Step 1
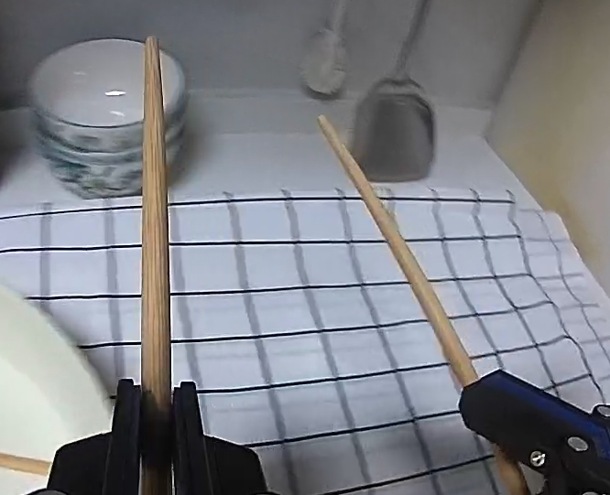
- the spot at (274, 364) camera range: 36cm.
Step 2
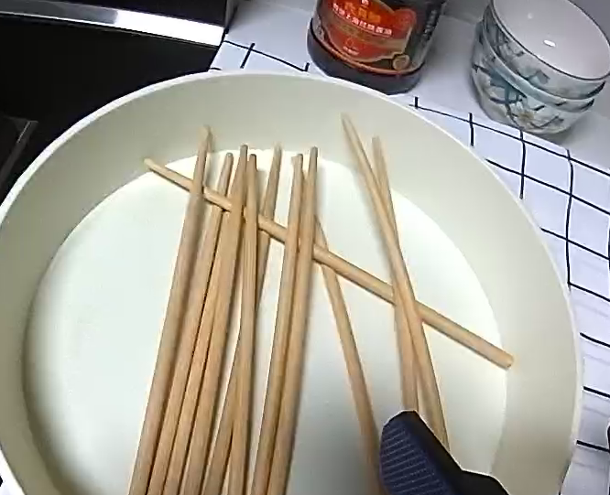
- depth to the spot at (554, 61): 39cm.
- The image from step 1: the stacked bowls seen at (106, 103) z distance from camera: 39cm.
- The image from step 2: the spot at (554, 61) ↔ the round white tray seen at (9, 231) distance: 39cm.
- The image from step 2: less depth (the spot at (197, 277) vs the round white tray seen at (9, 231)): The round white tray seen at (9, 231).
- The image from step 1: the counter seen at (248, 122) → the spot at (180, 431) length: 46cm.
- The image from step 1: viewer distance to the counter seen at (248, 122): 53cm.
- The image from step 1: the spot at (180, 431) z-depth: 10cm.
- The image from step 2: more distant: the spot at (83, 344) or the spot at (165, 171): The spot at (165, 171).
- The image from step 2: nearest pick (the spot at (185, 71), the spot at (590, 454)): The spot at (590, 454).
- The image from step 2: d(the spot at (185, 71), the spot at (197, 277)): 20cm.
